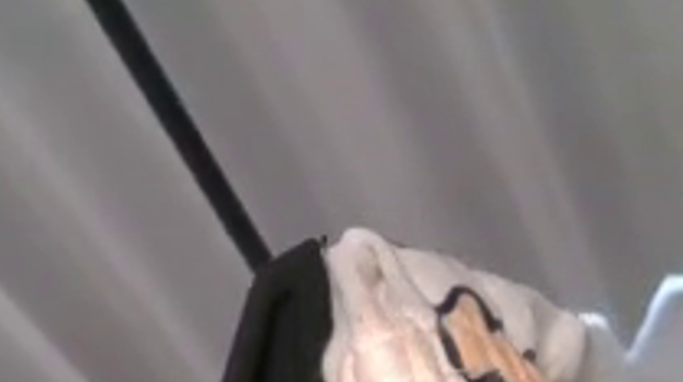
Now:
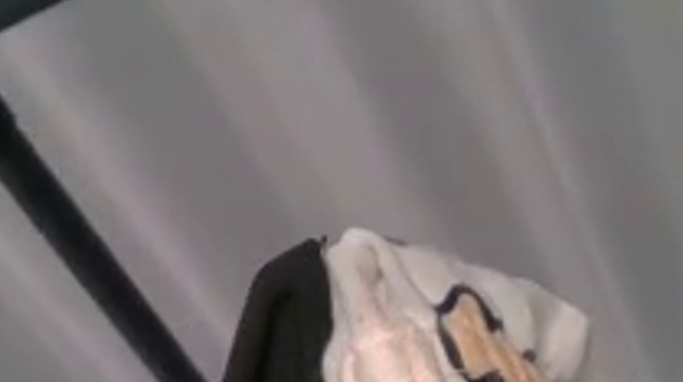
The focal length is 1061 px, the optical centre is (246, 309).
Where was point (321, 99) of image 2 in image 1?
[311, 22]
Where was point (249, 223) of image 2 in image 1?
[250, 134]
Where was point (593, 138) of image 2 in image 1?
[540, 60]
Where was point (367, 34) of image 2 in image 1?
out of view
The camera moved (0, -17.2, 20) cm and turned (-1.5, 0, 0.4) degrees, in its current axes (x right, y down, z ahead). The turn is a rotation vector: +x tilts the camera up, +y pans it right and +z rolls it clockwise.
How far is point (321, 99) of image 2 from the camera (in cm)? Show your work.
In image 1: (311, 22)
Lens distortion: small
Corrected for the turn = (311, 22) rotated by (1.5, 0, -0.4) degrees = (309, -8)
Parallax in y = -8 - 99 = -107 px
Pixels from centre = -8 - 309 = -317 px
Depth = (focal length * move down - pixels from centre * move ahead) / parallax = (1061 * (-17.2) - (-317) * 20) / (-107) = (-18249.2 - (-6340)) / (-107) = -11909.2 / (-107) = 111.3 cm
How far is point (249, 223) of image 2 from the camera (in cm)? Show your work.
In image 1: (250, 134)
Lens distortion: small
Corrected for the turn = (250, 134) rotated by (1.5, 0, -0.4) degrees = (249, 105)
Parallax in y = 105 - 223 = -118 px
Pixels from centre = 105 - 309 = -204 px
Depth = (focal length * move down - pixels from centre * move ahead) / parallax = (1061 * (-17.2) - (-204) * 20) / (-118) = (-18249.2 - (-4080)) / (-118) = -14169.2 / (-118) = 120.1 cm
